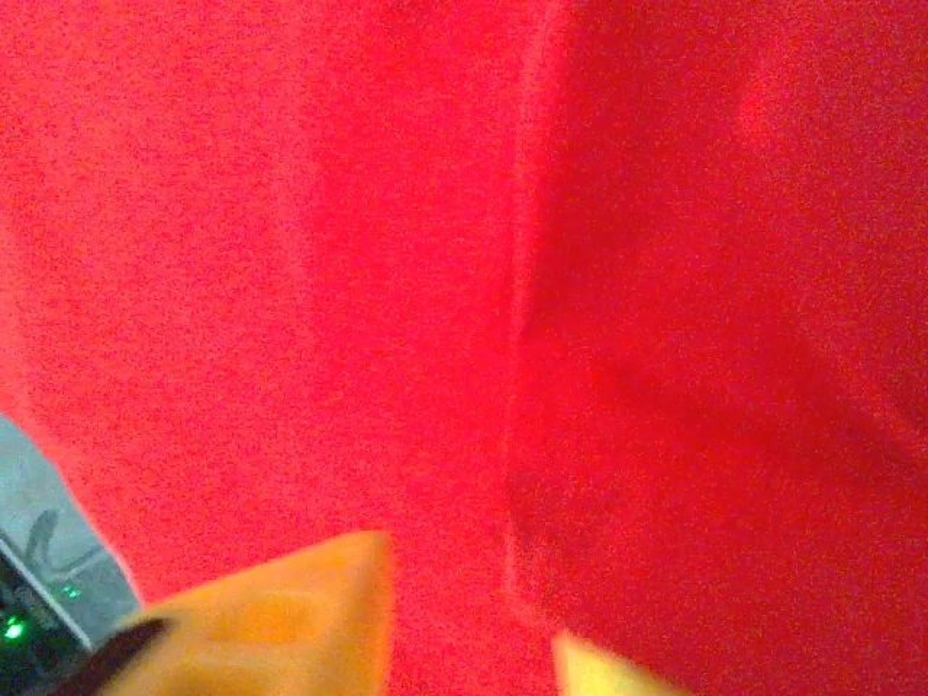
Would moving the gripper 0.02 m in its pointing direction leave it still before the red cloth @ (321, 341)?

yes

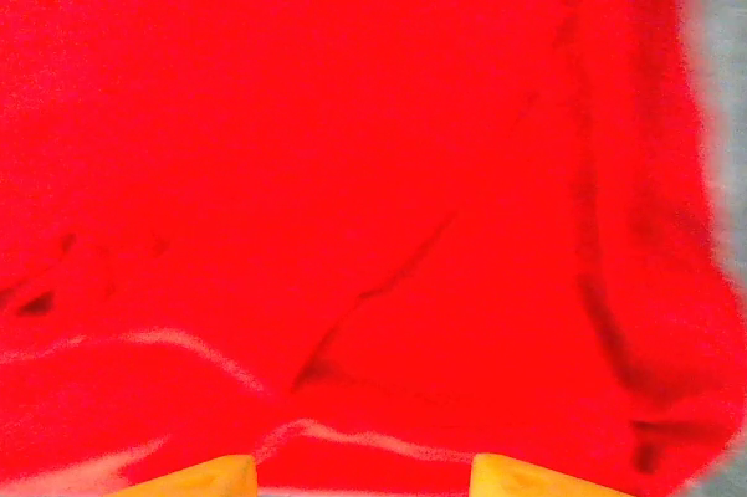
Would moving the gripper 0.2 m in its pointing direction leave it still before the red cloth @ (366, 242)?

no

